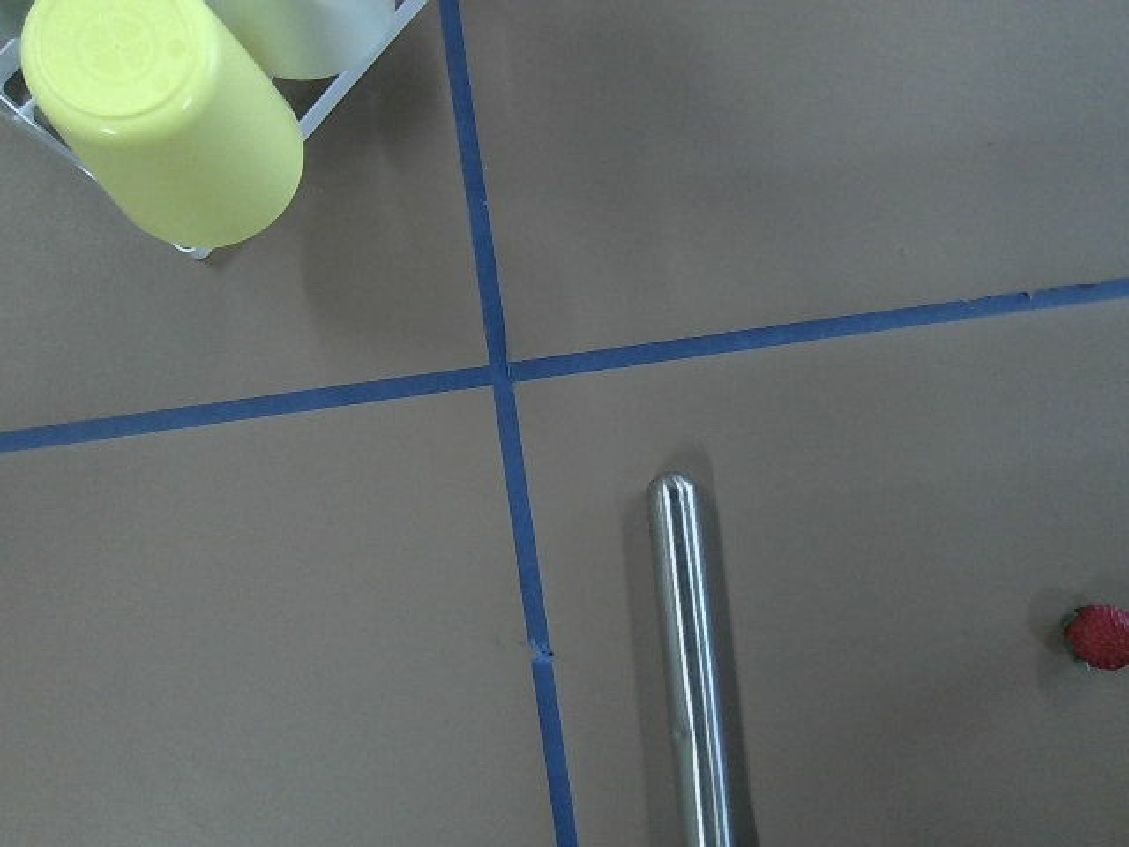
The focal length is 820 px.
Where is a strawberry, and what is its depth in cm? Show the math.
Position in the image: (1099, 627)
Edge pixels: (1096, 606), (1096, 667)
Span in pixels = 667 - 606 = 61 px
Physical span ≈ 2.9 cm
Depth = focal length * physical span / span in pixels = 820 * 2.9 / 61 = 39.0 cm
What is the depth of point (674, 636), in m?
0.38
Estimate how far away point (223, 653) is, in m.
0.39
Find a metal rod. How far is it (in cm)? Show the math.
Position in the image: (676, 510)
Edge pixels: (666, 663), (713, 658)
Span in pixels = sqrt((713 - 666)^2 + (663 - 658)^2) = 47 px
Physical span ≈ 2.2 cm
Depth = focal length * physical span / span in pixels = 820 * 2.2 / 47 = 38.4 cm
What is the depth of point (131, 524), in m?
0.39
